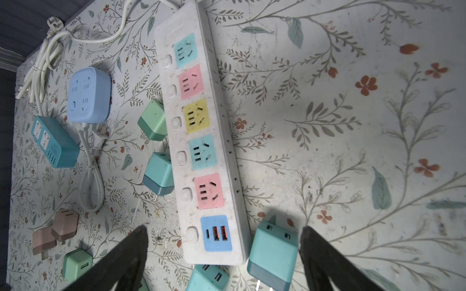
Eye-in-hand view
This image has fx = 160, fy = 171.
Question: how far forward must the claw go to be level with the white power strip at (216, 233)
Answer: 5.6 cm

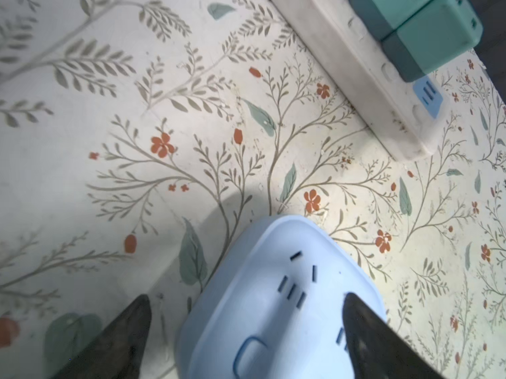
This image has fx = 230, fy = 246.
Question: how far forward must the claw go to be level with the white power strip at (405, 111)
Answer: 12.1 cm

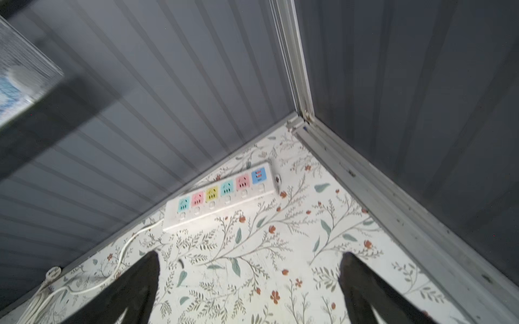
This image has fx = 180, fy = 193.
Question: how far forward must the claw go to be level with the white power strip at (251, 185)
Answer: 28.5 cm

